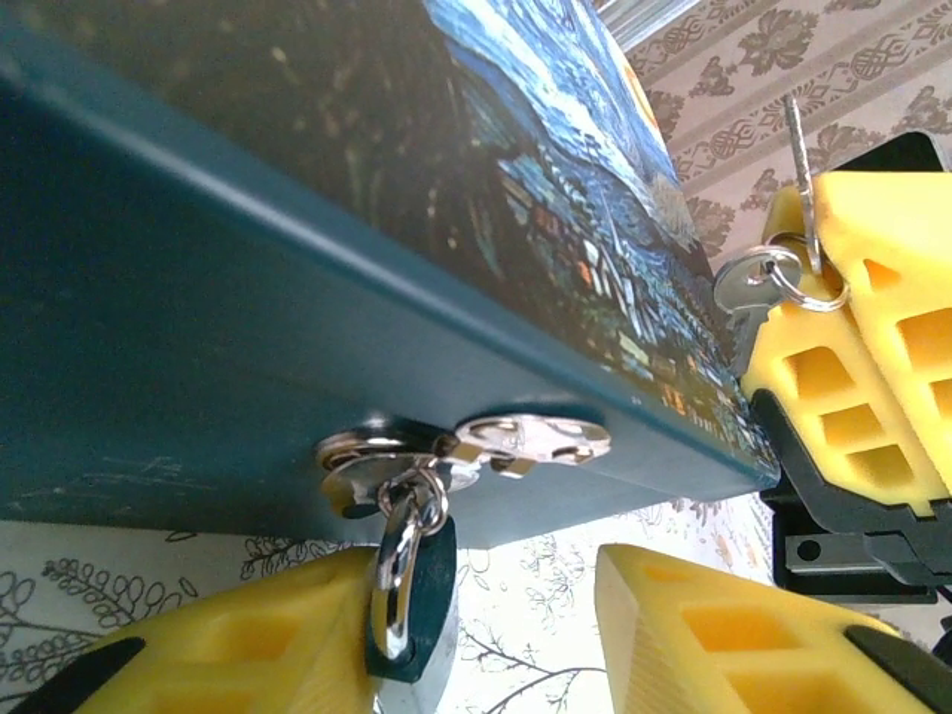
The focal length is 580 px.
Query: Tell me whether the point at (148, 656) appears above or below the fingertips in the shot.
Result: below
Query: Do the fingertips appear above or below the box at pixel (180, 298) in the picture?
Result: below
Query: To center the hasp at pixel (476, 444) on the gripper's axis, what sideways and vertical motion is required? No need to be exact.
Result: 0.00 m left, 0.03 m up
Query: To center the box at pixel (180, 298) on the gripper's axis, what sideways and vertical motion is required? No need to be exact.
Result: 0.02 m left, 0.06 m up
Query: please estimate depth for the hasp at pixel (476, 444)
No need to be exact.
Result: about 0.07 m
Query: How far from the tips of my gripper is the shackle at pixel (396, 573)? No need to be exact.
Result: about 0.03 m
